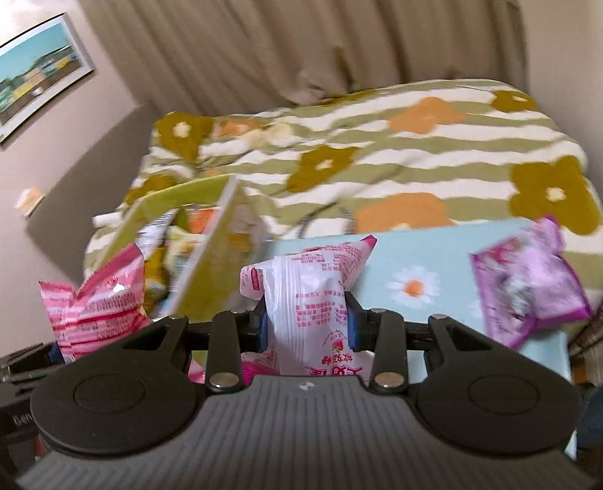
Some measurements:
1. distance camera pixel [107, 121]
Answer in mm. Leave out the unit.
1250
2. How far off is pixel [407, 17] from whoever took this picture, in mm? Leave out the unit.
917
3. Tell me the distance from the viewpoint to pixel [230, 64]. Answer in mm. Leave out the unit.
1256
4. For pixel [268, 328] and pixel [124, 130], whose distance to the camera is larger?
pixel [124, 130]
